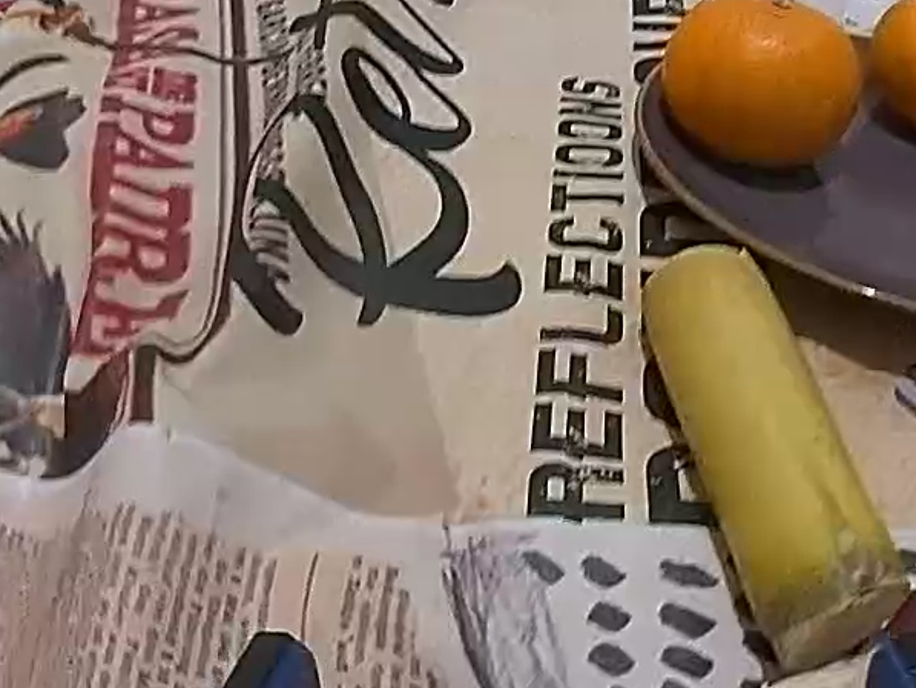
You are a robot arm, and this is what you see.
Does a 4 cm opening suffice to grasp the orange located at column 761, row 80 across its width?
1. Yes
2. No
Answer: 2. No
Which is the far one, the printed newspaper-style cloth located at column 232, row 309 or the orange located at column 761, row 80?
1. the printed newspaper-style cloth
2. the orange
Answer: 2. the orange
